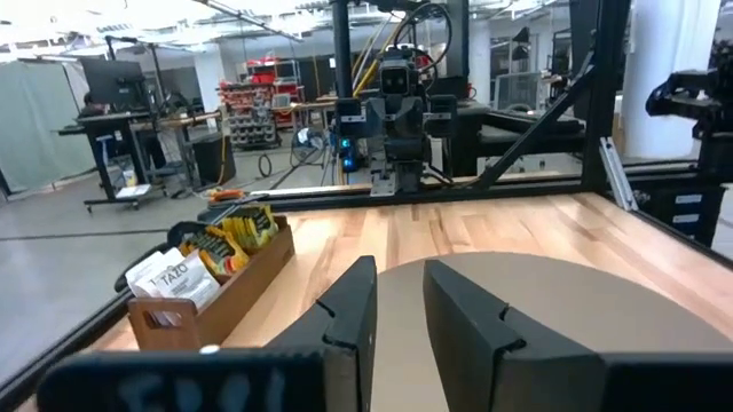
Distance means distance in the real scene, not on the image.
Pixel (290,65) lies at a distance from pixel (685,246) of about 4.881 m.
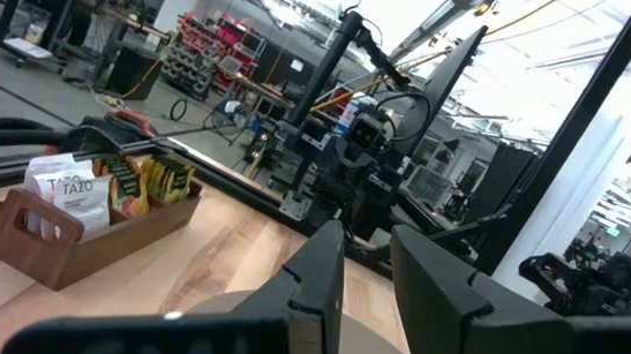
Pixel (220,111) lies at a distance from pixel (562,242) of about 3.824 m.
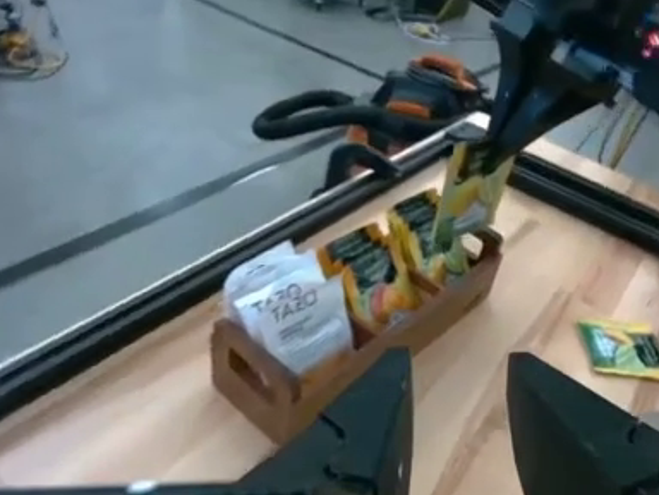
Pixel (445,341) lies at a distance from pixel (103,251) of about 1.648 m.
